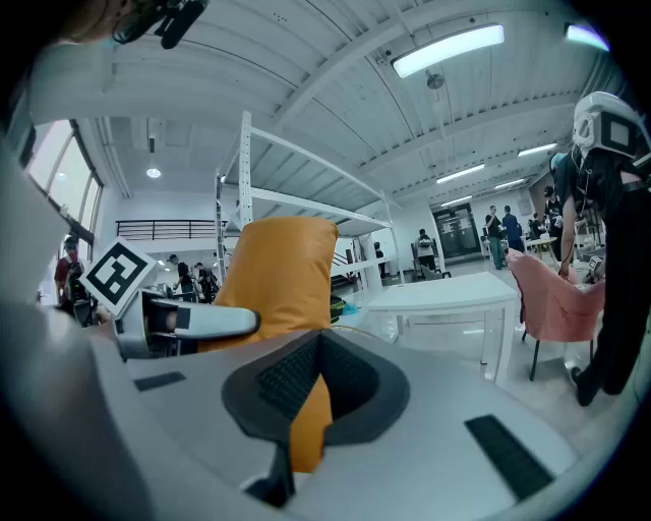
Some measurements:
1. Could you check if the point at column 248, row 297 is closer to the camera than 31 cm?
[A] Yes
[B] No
[A] Yes
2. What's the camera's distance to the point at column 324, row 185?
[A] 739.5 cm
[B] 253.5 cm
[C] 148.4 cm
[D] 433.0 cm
[C] 148.4 cm
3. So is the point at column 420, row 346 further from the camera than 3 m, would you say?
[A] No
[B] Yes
[A] No
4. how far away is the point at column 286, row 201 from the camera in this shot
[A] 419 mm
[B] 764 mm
[B] 764 mm
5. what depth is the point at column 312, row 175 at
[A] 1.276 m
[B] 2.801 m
[A] 1.276 m
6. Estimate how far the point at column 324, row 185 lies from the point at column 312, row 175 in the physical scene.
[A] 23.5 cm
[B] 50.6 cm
[A] 23.5 cm
